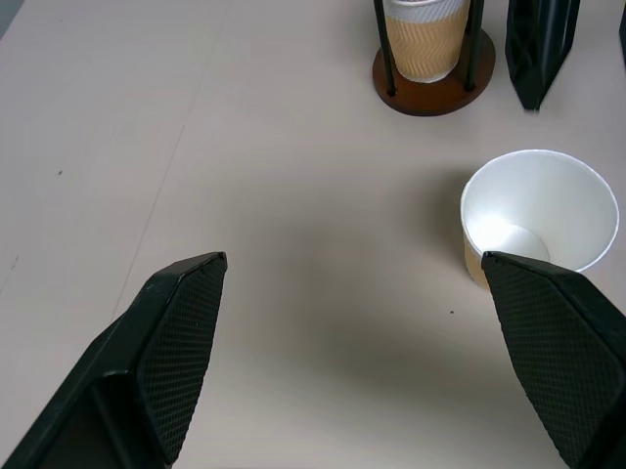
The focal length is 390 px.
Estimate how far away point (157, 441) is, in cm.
6.4
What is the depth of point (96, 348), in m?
0.062
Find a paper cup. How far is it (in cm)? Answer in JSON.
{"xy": [424, 28], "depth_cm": 26.7}
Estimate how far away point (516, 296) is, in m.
0.087
